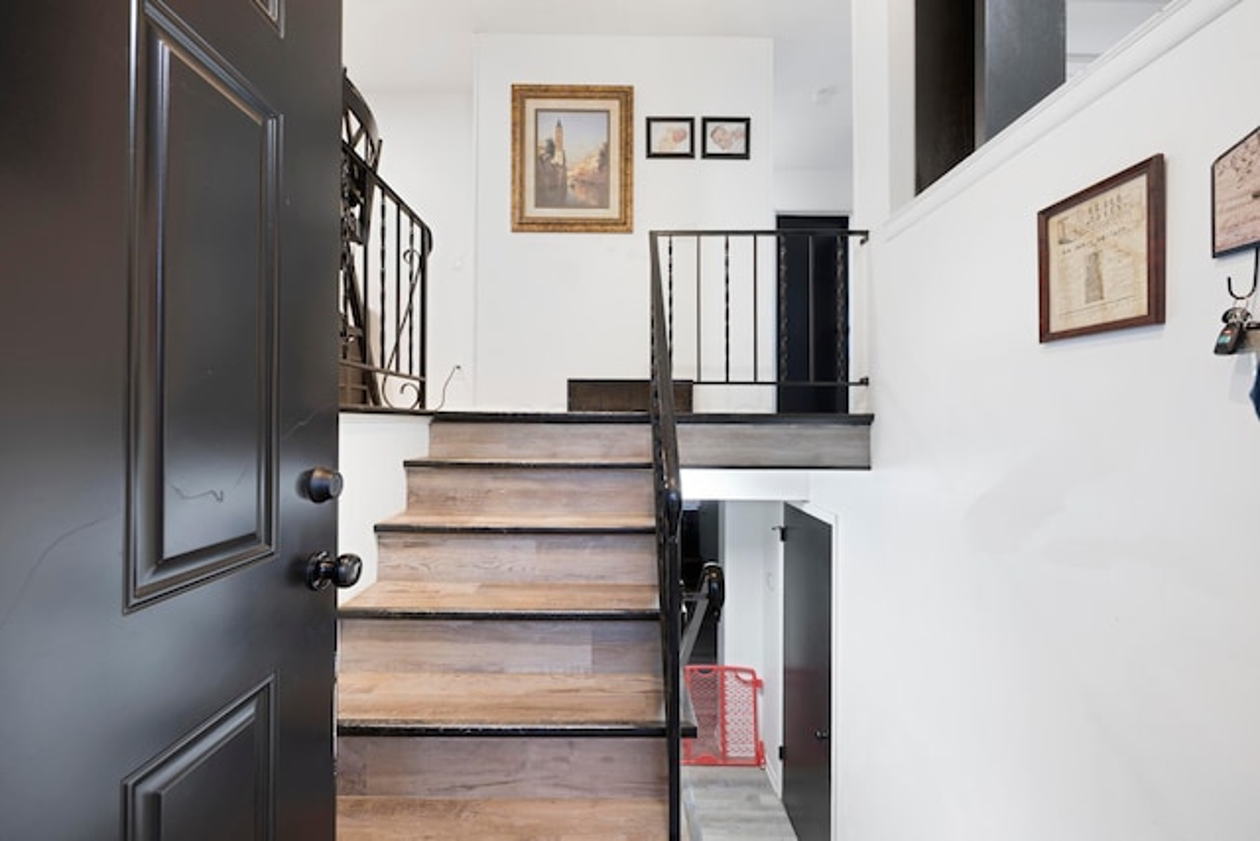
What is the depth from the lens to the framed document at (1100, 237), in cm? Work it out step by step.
Edge pixels: (1161, 154), (1041, 343)
Actual size across the view ≈ 45.5 cm
Size in pixels = √((1161 − 1041)² + (343 − 154)²) = 224 px
Focal length ≈ 650 px
Distance from the camera = focal length × actual size / size in pixels = 650 × 45.5 / 224 = 132.0 cm
